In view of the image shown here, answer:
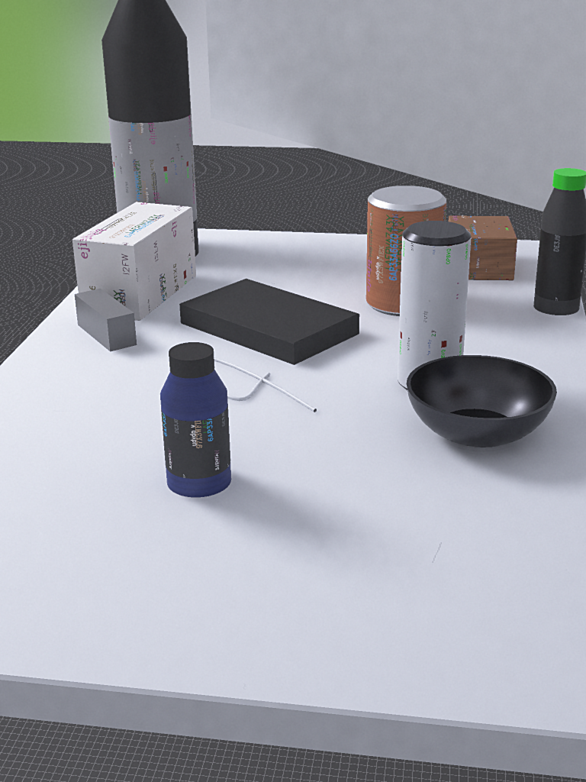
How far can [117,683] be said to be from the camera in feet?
1.809

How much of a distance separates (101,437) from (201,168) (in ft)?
14.515

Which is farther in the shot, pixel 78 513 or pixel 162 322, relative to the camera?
pixel 162 322

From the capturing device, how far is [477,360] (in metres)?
0.826

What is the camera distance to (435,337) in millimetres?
822

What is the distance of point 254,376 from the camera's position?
2.901 feet

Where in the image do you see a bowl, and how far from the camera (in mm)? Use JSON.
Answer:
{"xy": [481, 398], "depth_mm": 824}

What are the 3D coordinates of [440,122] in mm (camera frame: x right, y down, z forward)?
(661, -1200, 4666)

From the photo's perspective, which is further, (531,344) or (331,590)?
(531,344)

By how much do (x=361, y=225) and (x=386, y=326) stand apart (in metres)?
3.282

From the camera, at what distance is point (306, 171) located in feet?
16.360

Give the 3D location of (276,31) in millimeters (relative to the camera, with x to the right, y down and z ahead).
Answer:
(-85, -1863, 5410)

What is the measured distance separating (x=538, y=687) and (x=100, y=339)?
547 millimetres

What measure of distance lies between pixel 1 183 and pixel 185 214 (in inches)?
160.34

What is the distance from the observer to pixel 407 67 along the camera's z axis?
4.732m

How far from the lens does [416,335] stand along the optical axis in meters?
0.826

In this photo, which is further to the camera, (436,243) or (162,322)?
(162,322)

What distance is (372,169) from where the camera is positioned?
5.008 meters
